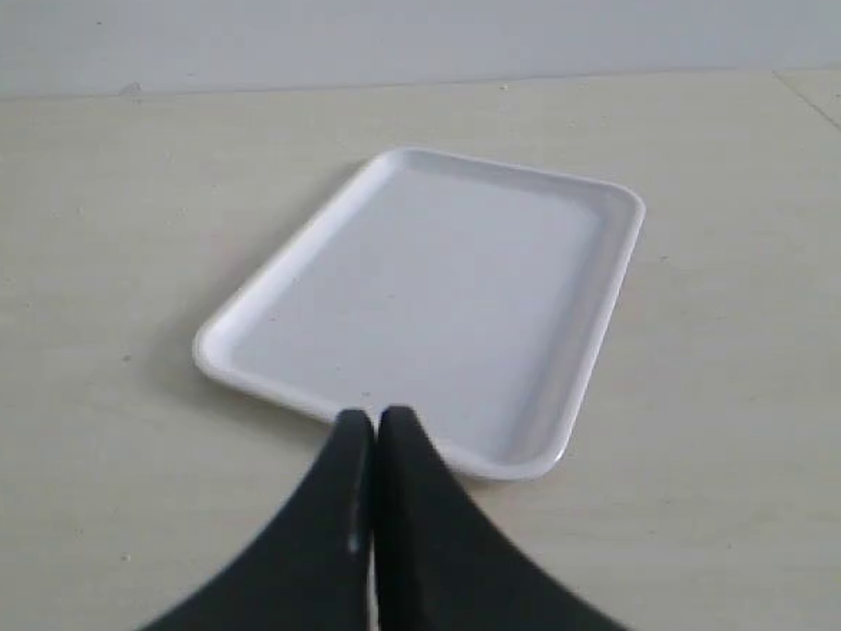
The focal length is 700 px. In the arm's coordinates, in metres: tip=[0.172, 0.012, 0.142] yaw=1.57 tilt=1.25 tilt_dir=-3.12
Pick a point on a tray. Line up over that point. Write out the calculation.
Tray: pixel (427, 293)
Spot straight below the gripper: below the image
Error right in the image ≈ 0.022 m
Error up in the image ≈ 0.242 m
Image right, in the arm's axes = (cos(yaw), sin(yaw)) = (cos(1.57), sin(1.57)) = (0.001, 1.000)
Image up, in the arm's axes = (-sin(yaw), cos(yaw)) = (-1.000, 0.001)
Move = error right · image right + error up · image up = 0.022 · (0.001, 1.000) + 0.242 · (-1.000, 0.001) = (-0.242, 0.022) m
Target = tip + move = (0.172, 0.012) + (-0.242, 0.022) = (-0.070, 0.034) m
Length of the move = √((-0.242)² + 0.022²) = 0.243 m
Lined up already (within 0.02 m)? 0.243 ≥ 0.02, so no
